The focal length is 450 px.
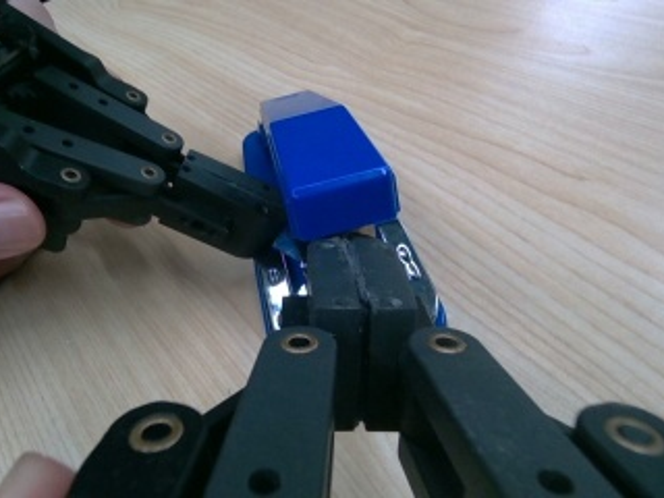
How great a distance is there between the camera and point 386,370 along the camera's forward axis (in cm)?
7.9

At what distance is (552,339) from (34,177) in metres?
0.16

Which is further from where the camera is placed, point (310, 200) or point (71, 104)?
point (71, 104)

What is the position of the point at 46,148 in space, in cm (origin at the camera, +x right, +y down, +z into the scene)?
(-7.8, -2.7, 11.9)

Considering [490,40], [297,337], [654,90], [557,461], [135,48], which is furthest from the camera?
[135,48]

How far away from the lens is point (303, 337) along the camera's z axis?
2.81 inches

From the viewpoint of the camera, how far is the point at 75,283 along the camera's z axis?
0.596ft

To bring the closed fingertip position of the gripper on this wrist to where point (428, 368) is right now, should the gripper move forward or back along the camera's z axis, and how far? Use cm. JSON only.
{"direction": "back", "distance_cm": 4.6}

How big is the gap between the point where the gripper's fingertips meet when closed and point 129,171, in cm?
7.1

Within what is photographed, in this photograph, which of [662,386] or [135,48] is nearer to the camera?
[662,386]

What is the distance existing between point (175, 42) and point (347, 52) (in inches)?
5.15

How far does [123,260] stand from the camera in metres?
0.19

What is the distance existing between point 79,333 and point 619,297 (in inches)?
7.53

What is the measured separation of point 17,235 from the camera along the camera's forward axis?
0.374 feet

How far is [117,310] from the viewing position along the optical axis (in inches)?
6.71

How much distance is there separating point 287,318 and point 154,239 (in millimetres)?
127

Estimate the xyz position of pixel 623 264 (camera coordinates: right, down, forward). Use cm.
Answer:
(10.1, 0.5, 16.1)

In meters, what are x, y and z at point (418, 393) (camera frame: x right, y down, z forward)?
(0.013, 0.022, 0.068)

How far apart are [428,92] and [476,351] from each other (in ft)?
0.65

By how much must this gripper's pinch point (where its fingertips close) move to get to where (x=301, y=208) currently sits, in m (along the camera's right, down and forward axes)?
(-0.011, -0.017, 0.004)

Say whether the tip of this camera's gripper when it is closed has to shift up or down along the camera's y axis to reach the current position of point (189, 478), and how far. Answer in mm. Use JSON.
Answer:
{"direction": "down", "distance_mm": 20}

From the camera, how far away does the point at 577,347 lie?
0.14m

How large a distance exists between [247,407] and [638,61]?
0.897 ft

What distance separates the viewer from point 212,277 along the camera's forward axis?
176mm

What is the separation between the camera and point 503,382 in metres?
0.06

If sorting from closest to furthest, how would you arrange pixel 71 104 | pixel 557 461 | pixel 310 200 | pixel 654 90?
pixel 557 461 → pixel 310 200 → pixel 71 104 → pixel 654 90

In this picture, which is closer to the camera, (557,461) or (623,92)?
(557,461)
